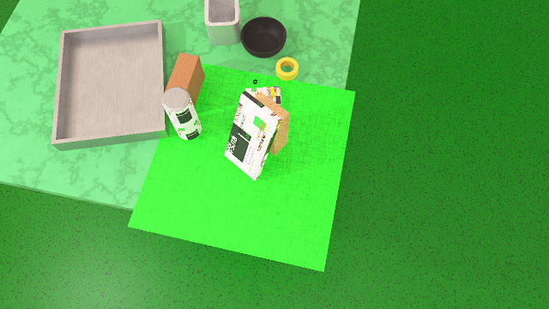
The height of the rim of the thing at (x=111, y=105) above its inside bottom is 0.028 m.
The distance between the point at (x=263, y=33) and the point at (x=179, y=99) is 0.321 m.
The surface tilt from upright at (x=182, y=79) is 90 degrees.
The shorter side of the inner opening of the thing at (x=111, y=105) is 0.215 m.
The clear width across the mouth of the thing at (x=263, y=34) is 0.098 m.
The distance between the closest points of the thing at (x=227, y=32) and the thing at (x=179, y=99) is 0.200 m.
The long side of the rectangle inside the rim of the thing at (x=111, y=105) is 0.274 m.
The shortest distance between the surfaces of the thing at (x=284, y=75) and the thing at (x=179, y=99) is 0.207 m.
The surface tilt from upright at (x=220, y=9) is 0 degrees.
